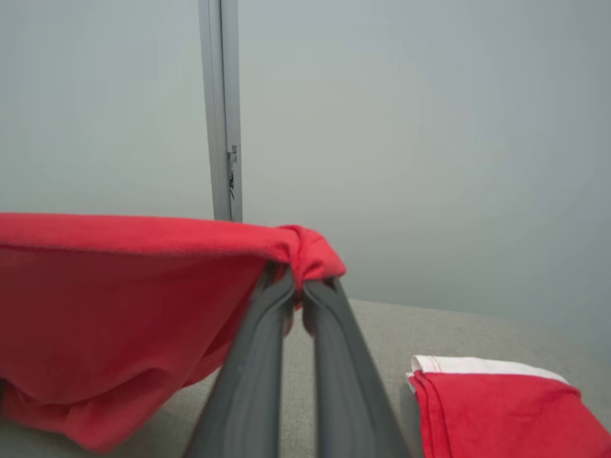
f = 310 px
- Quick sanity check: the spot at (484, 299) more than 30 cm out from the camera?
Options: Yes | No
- Yes
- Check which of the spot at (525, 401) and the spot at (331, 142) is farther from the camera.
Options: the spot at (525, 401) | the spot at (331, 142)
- the spot at (331, 142)
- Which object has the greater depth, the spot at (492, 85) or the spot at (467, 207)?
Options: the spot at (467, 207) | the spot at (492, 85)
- the spot at (467, 207)
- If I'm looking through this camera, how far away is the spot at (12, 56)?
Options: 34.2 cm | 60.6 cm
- 60.6 cm
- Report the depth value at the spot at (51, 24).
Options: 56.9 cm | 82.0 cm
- 56.9 cm
